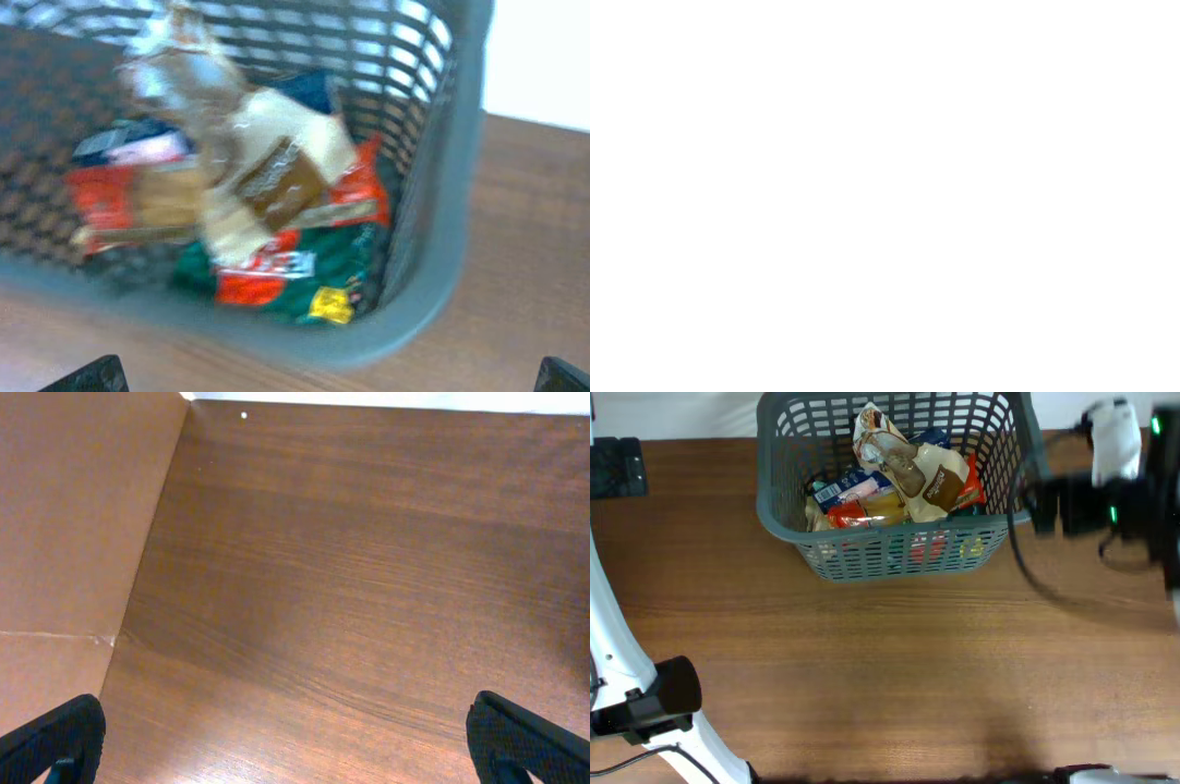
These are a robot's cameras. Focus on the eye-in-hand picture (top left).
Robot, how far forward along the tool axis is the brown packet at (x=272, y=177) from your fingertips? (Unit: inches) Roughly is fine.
13 inches
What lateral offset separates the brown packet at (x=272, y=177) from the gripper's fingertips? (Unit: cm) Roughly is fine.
Left: 6 centimeters
